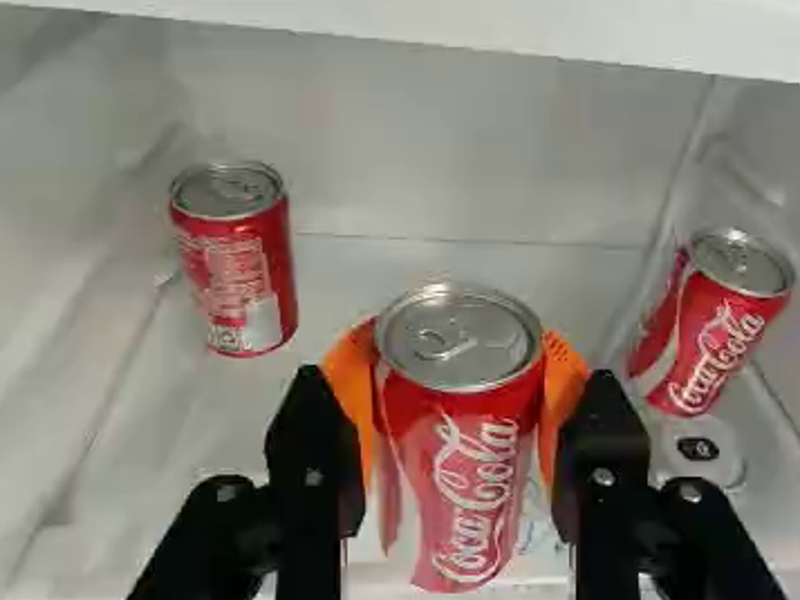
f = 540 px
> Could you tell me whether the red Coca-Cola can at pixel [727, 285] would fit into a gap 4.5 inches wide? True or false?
True.
